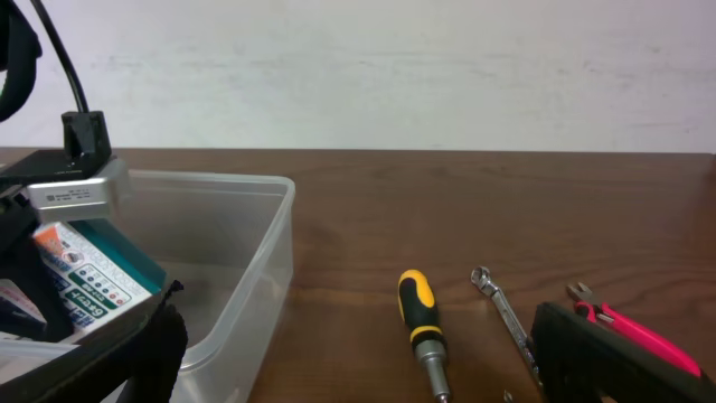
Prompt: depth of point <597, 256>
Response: Around 37.4 cm.

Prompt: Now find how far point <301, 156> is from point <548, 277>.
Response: Around 39.4 cm.

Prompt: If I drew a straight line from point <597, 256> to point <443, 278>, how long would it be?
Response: Around 17.0 cm.

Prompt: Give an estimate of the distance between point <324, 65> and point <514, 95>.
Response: Around 29.5 cm.

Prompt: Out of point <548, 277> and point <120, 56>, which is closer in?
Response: Point <548, 277>.

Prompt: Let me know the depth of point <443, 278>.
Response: Around 34.9 cm.

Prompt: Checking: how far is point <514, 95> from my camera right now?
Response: Around 55.9 cm.

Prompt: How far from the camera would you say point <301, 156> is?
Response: Around 59.1 cm.

